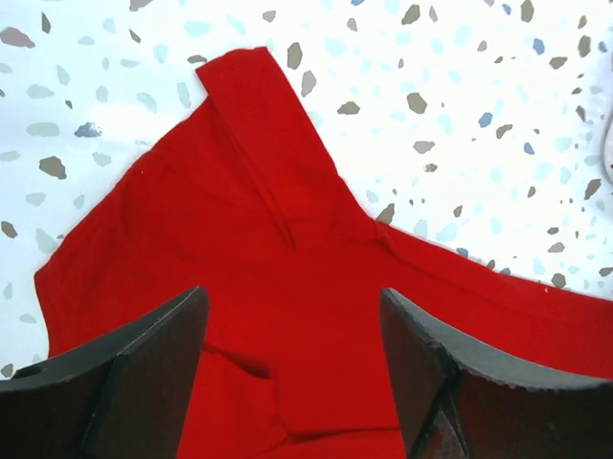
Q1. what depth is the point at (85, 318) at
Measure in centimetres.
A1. ~30.0 centimetres

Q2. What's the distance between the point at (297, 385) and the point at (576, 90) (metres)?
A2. ~0.388 metres

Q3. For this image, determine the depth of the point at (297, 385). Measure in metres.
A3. ~0.352 metres

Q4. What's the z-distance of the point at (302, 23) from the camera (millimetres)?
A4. ~291 millimetres

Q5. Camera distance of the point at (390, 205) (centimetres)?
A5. ~33.9 centimetres

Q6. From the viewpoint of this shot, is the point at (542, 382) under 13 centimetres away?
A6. Yes

